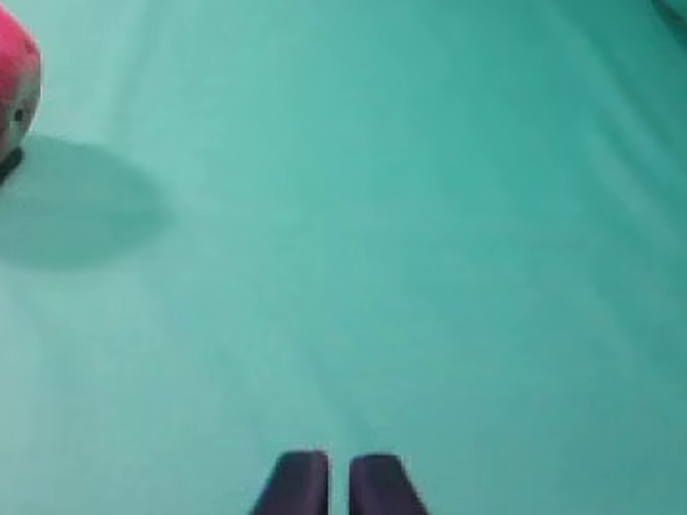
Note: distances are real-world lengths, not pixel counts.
Say how far the spot at (12, 305) is from the spot at (608, 31).
roughly 15.2 in
How far is the spot at (373, 242) away from the spot at (116, 425)?
roughly 5.3 in
How far away does the spot at (342, 488) sit from the point where this was shot?
roughly 11.4 in
How far apart are the spot at (342, 488) and the spot at (83, 288) in real space, point to point?
roughly 5.1 in
Which lies at a shorter distance from the camera: the spot at (373, 242) or the spot at (608, 31)?
the spot at (373, 242)
Range to the spot at (12, 305)?
roughly 13.4 in
